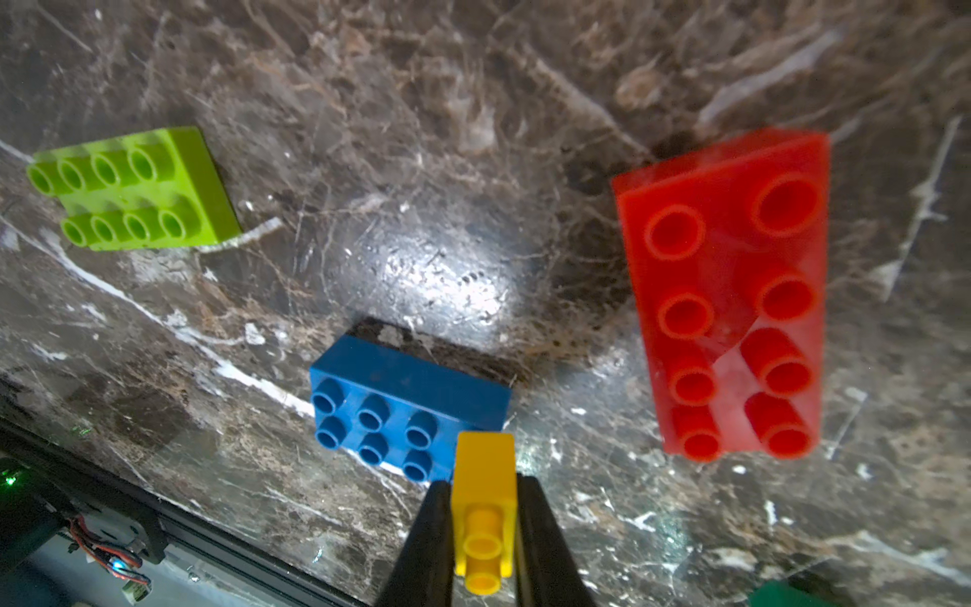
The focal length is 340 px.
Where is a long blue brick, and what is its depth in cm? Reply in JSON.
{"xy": [389, 401], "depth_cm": 10.7}
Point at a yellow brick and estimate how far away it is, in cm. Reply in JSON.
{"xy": [483, 485], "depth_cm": 8.5}
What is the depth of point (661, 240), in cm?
6.4
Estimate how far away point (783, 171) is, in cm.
5.5
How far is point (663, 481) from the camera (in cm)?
11.8
